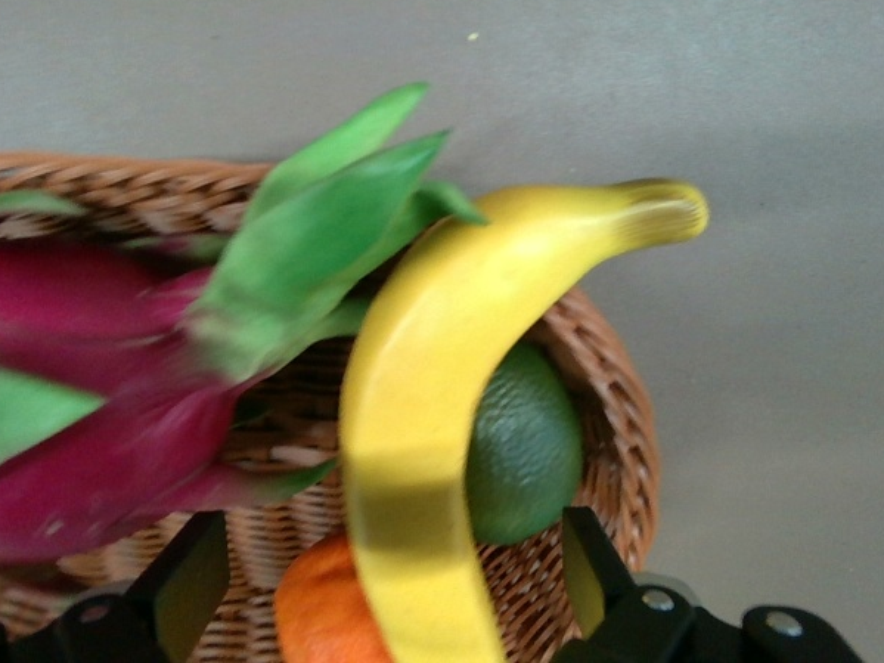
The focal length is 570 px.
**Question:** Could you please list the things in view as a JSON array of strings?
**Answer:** ["banana", "dragon fruit", "green bumpy fruit", "orange fruit", "wicker basket", "black gripper jaws"]

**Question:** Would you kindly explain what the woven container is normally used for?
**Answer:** A basket like this is normally used for holding or carrying items.

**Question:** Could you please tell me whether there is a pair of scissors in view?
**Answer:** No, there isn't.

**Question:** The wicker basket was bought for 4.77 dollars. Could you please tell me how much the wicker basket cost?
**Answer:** The wicker basket cost 4.77 dollars.

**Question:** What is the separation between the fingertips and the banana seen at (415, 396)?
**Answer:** ~0.042 meters

